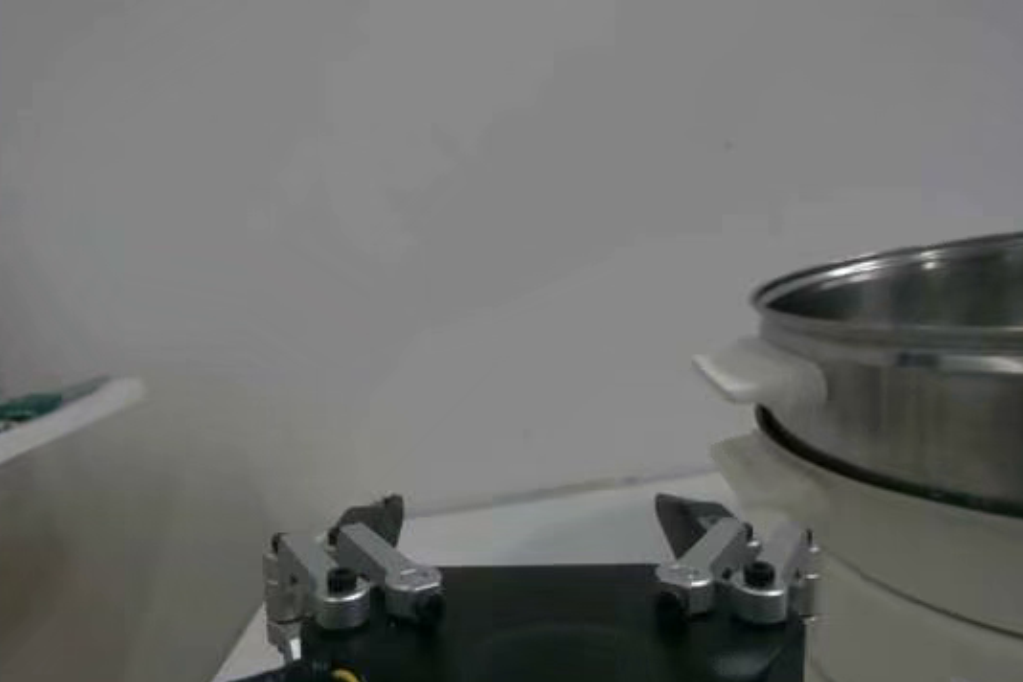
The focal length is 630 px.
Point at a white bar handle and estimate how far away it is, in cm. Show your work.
Position in the image: (753, 372)
Endpoints: (693, 364), (825, 380)
Size in pixels = sqrt((825 - 693)^2 + (380 - 364)^2) = 133 px
Real size ≈ 7.2 cm
Depth = focal length * real size / size in pixels = 630 * 7.2 / 133 = 34.1 cm
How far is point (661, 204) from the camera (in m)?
0.61
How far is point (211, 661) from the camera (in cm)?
73.1
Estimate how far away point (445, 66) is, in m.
0.59
